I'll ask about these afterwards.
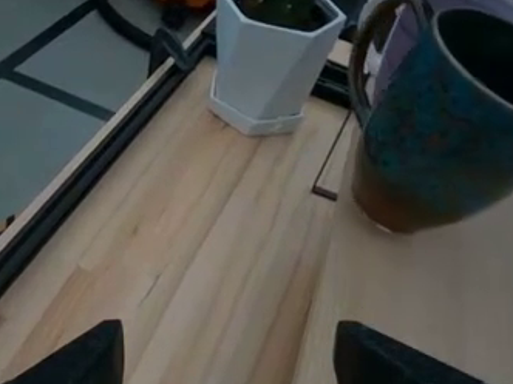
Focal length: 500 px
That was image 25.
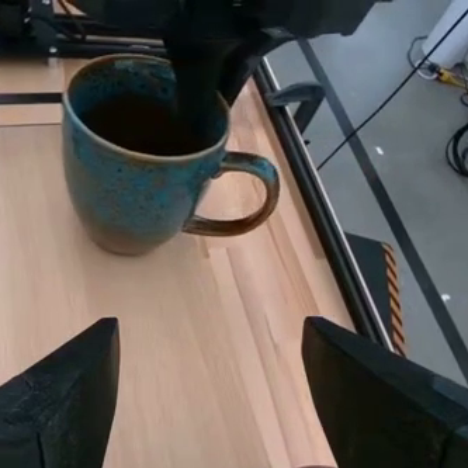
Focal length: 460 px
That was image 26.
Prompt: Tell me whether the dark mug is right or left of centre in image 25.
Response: right

